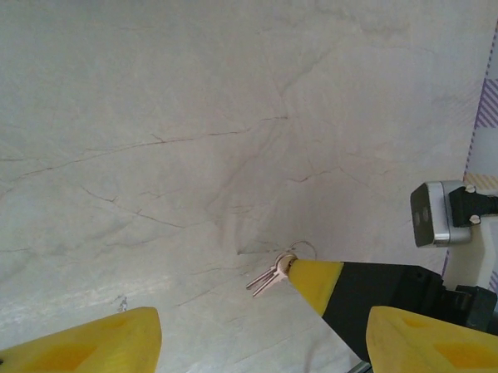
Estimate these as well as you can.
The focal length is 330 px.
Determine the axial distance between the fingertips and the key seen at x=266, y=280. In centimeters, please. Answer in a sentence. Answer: Projected onto the approach axis, the distance from the fingertips to the key seen at x=266, y=280 comes to 12.5 cm.
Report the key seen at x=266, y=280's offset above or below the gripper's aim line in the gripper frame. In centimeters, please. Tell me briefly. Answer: Move 8.8 cm down.
